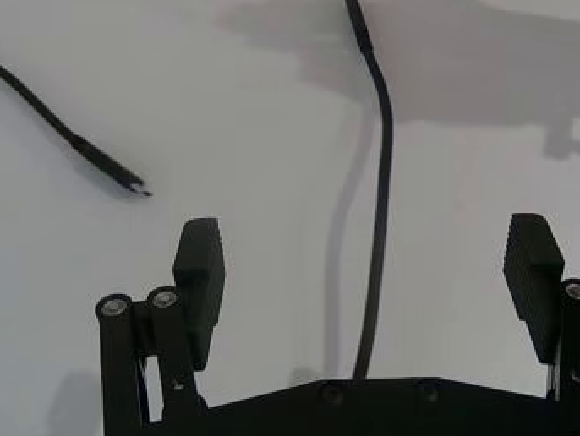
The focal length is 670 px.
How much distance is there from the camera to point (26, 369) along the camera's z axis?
0.906ft

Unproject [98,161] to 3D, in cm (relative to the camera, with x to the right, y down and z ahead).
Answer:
(-8.4, -2.5, 30.2)

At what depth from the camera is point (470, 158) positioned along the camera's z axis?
29.5 cm

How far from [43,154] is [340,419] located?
0.246m

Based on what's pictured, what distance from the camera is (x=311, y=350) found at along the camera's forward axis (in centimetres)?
26.2

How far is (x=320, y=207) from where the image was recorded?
0.288 meters

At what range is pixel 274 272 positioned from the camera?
27.7cm

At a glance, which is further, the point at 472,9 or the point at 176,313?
the point at 472,9

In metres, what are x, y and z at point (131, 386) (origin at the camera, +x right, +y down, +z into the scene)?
(-0.031, 0.033, 0.137)

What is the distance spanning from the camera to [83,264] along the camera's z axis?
29.1 centimetres

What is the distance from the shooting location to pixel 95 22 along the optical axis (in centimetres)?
33.7

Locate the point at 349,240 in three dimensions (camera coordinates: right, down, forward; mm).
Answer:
(25, 9, 281)

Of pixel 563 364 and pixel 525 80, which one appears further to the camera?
pixel 525 80

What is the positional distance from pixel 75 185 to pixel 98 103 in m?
0.041

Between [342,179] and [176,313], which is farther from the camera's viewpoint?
[342,179]

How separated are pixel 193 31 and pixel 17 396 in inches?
7.19

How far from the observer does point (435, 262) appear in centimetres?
27.4

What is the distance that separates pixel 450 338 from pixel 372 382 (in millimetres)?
153

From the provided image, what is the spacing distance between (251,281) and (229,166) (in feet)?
0.180

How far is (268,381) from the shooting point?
25.8 centimetres
